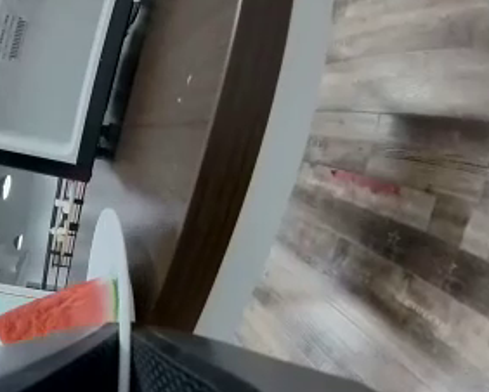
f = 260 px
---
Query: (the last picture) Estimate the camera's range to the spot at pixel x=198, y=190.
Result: It's roughly 10.0 centimeters from the lens.
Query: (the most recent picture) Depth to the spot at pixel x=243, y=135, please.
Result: About 10.4 centimeters from the camera.
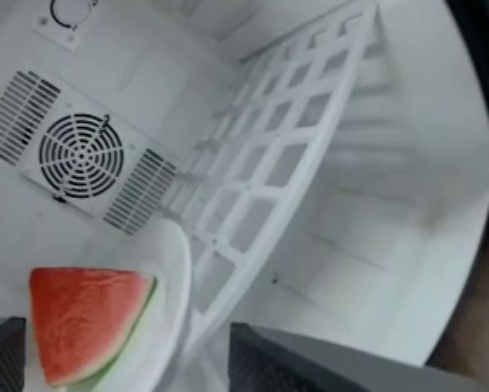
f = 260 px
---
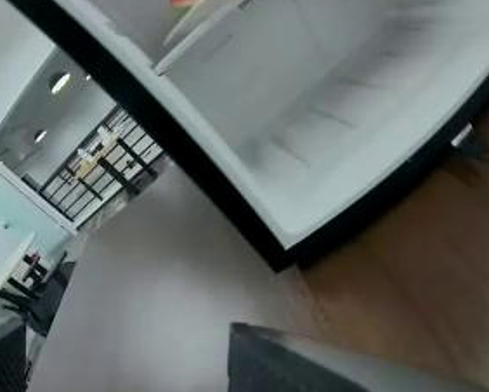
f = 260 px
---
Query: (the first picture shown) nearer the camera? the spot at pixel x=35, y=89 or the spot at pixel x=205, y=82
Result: The nearer one is the spot at pixel x=205, y=82.
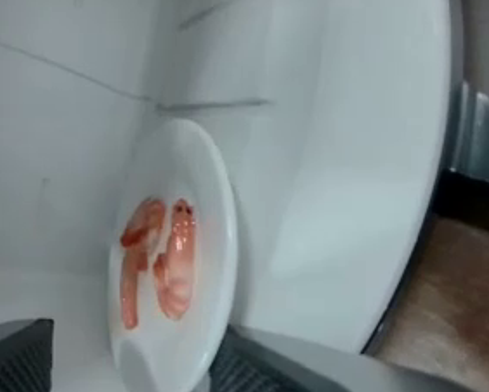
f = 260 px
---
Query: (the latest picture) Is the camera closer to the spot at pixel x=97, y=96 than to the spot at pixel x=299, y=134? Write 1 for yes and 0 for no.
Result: 0
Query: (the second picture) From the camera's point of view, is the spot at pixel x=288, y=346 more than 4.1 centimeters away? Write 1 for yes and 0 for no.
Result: 1
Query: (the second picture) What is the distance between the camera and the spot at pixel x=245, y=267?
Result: Roughly 11.9 centimeters from the viewpoint.
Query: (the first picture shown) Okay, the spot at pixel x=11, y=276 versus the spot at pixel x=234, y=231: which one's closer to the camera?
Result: It's the spot at pixel x=234, y=231.
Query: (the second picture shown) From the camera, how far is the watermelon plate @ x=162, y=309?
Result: It's 12.9 centimeters away.
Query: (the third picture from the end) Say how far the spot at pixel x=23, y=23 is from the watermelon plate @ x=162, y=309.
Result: I get 27.8 centimeters.
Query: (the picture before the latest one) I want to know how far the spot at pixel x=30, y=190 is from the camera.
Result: Roughly 304.9 centimeters from the viewpoint.
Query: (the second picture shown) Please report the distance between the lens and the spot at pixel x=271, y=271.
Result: The depth is 33.0 centimeters.
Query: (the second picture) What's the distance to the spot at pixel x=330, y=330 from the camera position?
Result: The depth is 24.8 centimeters.
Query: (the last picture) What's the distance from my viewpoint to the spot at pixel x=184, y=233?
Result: Its depth is about 10.0 centimeters.
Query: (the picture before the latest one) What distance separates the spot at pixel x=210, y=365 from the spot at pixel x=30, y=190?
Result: Around 423.3 centimeters.
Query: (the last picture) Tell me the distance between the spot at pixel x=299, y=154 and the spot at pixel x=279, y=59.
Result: They're about 4.1 centimeters apart.
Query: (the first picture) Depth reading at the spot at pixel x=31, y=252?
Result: 354.2 centimeters from the camera.
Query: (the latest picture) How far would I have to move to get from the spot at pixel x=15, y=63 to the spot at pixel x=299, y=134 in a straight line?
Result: Around 20.8 centimeters.
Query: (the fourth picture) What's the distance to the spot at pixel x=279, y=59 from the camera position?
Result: About 10.6 centimeters.
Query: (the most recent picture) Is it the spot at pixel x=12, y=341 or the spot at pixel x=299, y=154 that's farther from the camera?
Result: Probably the spot at pixel x=299, y=154.
